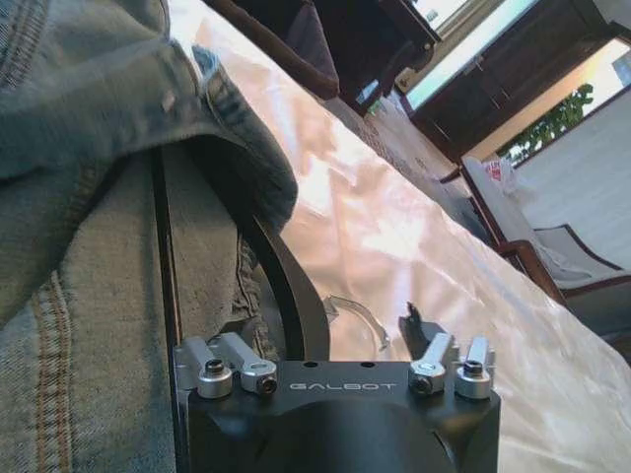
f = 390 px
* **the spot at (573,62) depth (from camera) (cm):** 402.7
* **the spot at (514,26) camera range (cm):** 393.1
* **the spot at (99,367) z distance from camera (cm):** 16.0
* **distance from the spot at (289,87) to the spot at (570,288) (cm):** 261.5
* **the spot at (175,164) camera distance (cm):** 26.4
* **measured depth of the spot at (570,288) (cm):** 243.8
